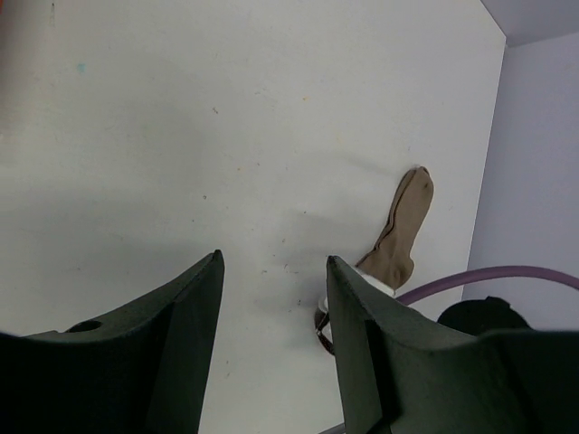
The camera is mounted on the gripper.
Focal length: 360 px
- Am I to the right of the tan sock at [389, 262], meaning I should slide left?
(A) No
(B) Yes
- (A)
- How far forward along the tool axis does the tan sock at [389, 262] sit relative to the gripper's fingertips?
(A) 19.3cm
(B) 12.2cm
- (A)
